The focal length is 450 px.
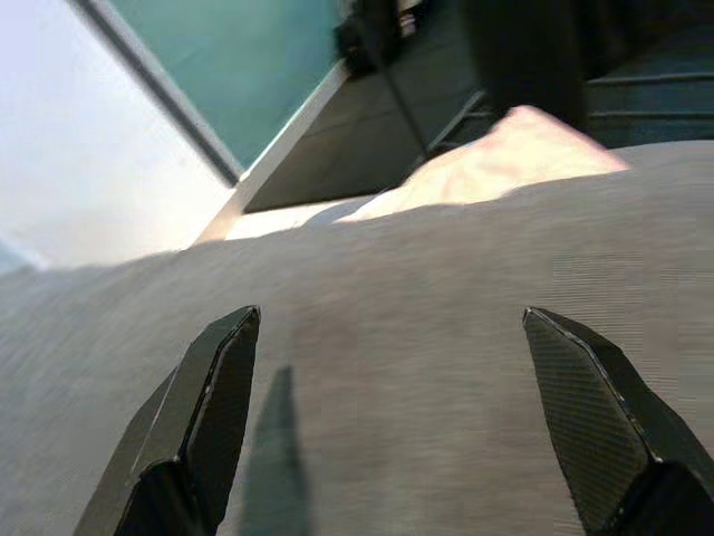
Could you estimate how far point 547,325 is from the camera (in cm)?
10.0

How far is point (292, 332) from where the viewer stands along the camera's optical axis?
0.14m

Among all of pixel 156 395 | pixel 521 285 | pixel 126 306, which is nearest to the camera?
pixel 156 395

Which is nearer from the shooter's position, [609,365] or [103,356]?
[609,365]

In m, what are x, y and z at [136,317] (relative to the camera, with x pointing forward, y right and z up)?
(0.175, -0.085, -0.022)

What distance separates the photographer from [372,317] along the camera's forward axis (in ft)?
0.45

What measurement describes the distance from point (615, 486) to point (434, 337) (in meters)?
0.06

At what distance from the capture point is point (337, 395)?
124 millimetres

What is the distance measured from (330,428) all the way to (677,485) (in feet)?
0.25

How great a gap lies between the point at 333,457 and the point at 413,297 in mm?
51

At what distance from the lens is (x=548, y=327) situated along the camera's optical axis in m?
0.10

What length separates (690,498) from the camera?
65 millimetres

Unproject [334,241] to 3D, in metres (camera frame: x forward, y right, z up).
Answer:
(0.173, -0.008, 0.008)

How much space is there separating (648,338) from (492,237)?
0.05 metres

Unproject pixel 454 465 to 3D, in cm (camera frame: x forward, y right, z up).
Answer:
(10.2, 2.2, -4.6)

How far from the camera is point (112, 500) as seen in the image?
0.06 m

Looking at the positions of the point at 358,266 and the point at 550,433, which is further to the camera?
the point at 358,266

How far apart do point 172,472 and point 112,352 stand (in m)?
0.11

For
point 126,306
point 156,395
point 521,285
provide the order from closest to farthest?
point 156,395
point 521,285
point 126,306

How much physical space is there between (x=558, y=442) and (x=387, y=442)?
39 mm

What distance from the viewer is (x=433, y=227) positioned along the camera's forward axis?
16.2 centimetres

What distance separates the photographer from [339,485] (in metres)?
0.11
